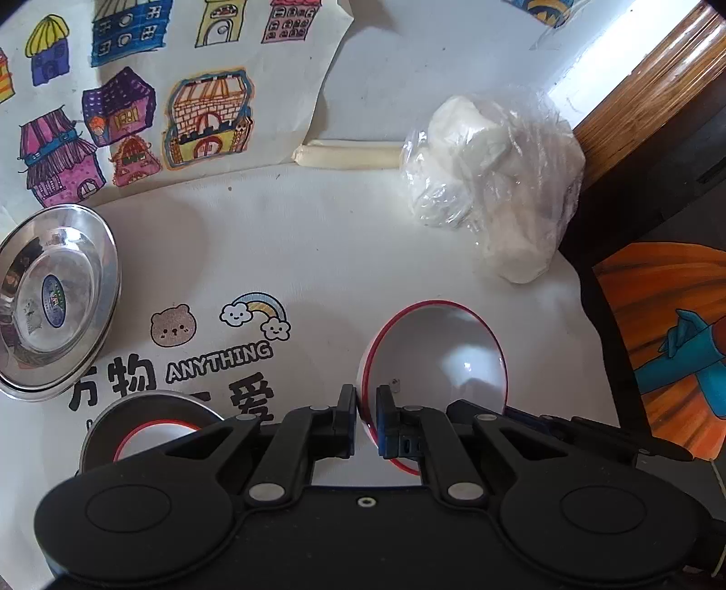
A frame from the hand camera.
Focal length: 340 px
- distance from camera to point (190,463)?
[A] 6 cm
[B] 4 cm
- [A]
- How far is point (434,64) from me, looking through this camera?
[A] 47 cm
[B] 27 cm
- [B]
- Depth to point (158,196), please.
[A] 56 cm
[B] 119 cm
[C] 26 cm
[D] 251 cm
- [C]
